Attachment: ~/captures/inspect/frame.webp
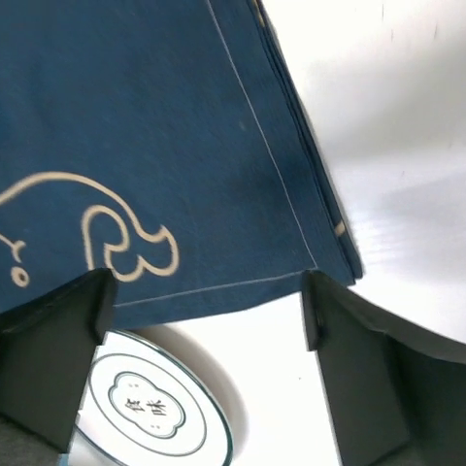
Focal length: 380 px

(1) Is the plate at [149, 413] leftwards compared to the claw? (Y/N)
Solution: Y
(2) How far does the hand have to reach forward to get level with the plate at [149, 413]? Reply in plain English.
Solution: Estimated 1.1 centimetres.
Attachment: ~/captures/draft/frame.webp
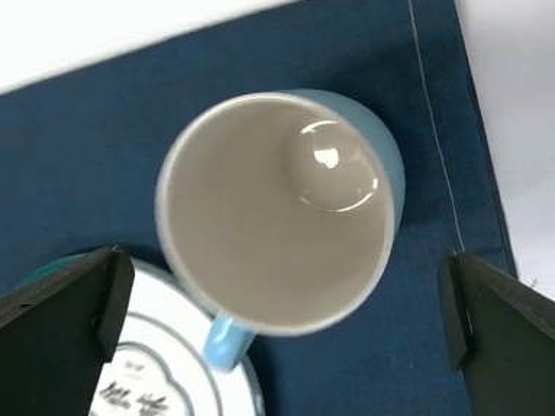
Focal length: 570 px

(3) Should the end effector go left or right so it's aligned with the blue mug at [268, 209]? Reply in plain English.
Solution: Easy: left.
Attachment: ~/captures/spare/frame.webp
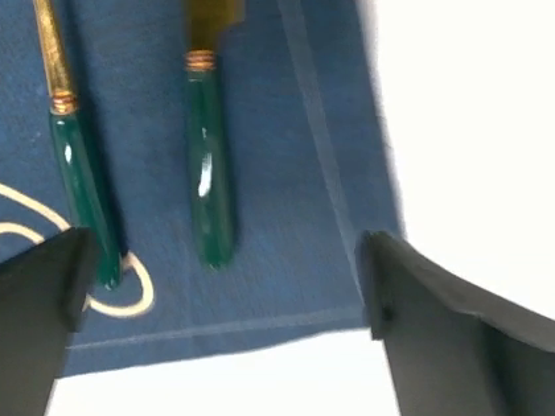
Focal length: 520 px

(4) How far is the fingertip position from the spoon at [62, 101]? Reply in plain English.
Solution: The spoon at [62, 101] is 7.0 centimetres away.
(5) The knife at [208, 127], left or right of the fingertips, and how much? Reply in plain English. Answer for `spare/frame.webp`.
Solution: Around 0.7 centimetres to the left.
